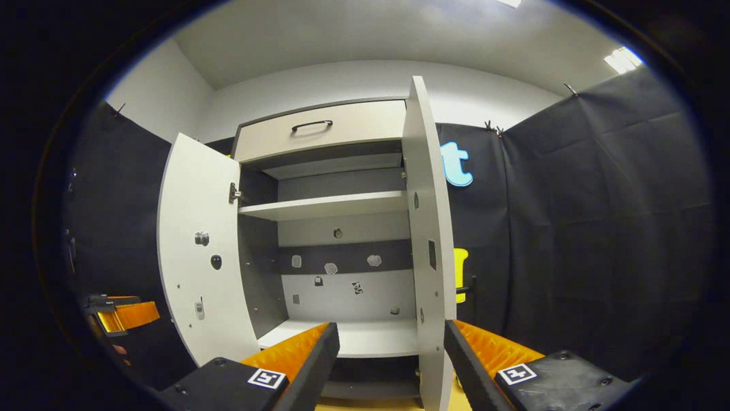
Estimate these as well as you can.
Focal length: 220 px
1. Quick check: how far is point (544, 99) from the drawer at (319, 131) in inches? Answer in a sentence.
That's roughly 64.9 inches.
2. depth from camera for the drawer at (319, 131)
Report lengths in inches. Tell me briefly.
Roughly 12.6 inches from the viewpoint.
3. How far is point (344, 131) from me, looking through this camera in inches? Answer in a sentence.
I'd say 12.5 inches.
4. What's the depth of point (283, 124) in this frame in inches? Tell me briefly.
Estimated at 13.1 inches.
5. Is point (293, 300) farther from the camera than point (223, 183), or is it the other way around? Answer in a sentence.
Point (293, 300) is the more distant one.
